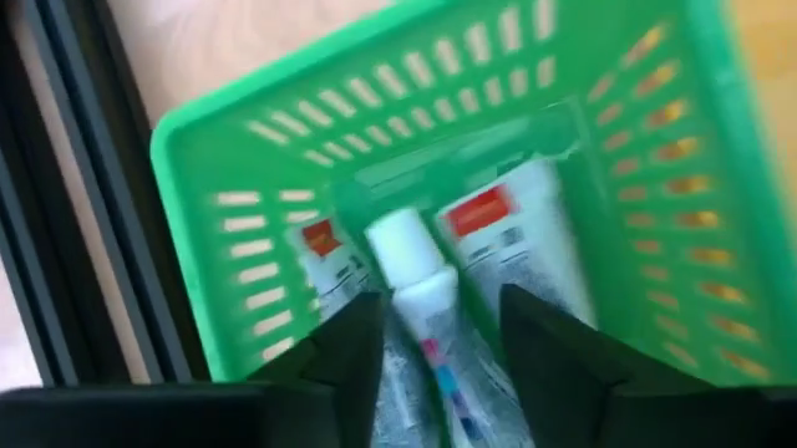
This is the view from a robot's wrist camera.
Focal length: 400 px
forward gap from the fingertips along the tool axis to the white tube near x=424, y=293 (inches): 0.3
